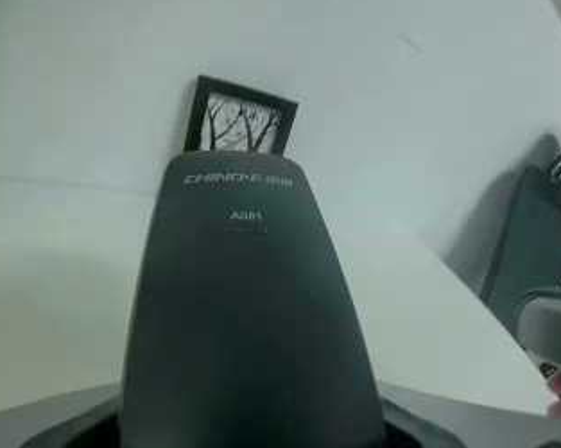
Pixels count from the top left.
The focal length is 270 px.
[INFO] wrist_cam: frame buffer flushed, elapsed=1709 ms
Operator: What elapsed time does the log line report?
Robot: 1709 ms
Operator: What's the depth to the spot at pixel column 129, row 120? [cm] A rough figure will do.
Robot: 25 centimetres.
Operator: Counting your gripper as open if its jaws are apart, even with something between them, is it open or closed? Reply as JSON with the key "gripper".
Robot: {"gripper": "open"}
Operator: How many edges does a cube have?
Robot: A cube has 12 edges.
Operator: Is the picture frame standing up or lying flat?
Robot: It is standing up.
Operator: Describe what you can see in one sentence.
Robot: A dark grey device marked CHINO-E and A061 fills the middle of the view, with a white surface, a pale wall and a small black-framed picture of bare branches behind it.
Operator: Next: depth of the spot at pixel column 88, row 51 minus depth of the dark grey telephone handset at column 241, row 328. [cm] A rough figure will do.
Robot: 13 centimetres.
